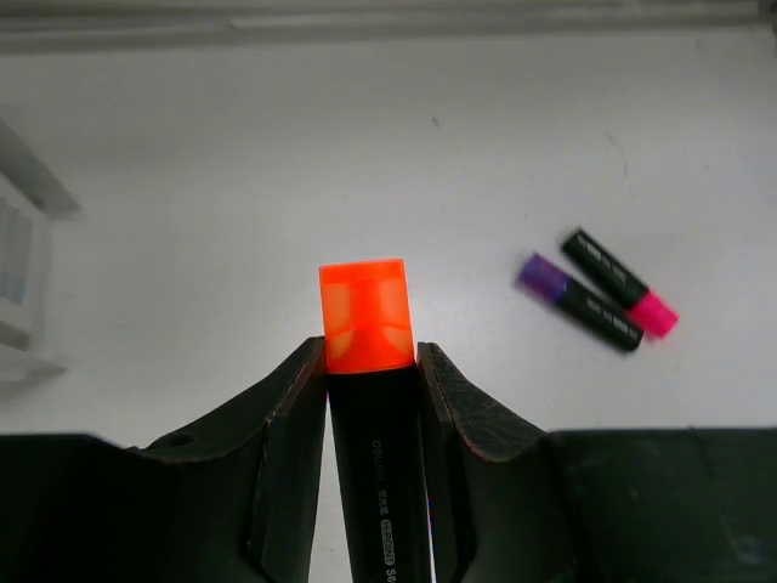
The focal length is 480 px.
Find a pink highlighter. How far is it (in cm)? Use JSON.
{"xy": [646, 309], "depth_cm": 36.2}
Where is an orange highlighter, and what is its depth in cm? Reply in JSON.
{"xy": [368, 333], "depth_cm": 13.4}
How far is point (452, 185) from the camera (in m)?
0.376
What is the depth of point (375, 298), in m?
0.136
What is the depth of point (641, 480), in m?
0.032
